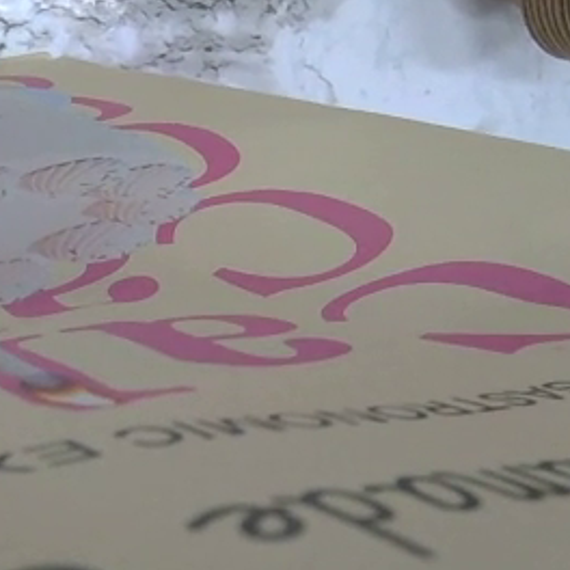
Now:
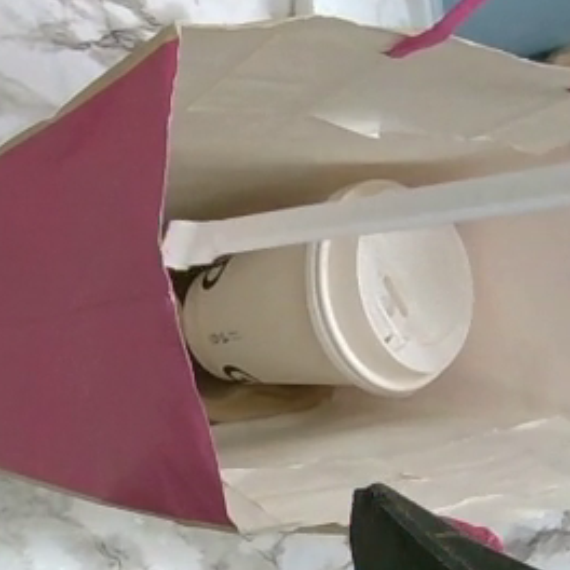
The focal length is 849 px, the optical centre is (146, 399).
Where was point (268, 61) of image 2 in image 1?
out of view
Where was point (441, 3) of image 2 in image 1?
out of view
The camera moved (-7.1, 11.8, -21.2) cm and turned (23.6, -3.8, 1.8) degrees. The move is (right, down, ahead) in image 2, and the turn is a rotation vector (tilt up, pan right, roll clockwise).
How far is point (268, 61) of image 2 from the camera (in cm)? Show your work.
Same point in image 1: out of view, so can't triangulate
Depth ≈ 21.2 cm
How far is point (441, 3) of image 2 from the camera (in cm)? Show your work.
Same point in image 1: out of view, so can't triangulate
Depth ≈ 52.4 cm
